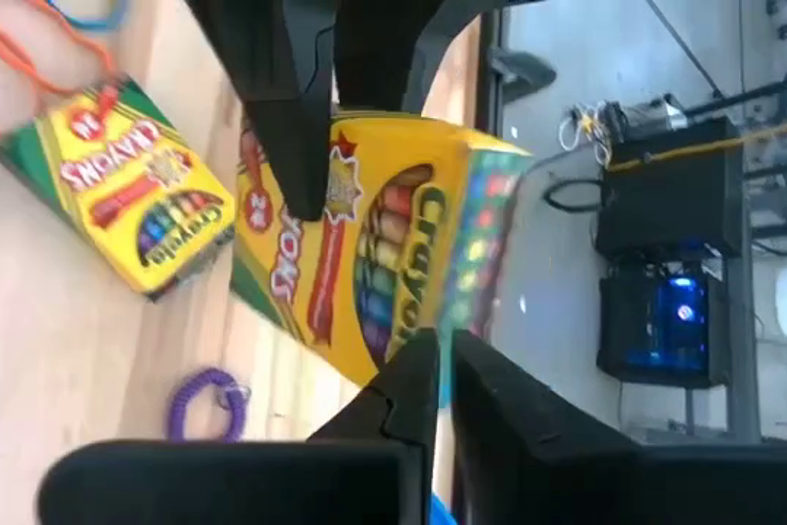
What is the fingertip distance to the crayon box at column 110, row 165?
223 mm
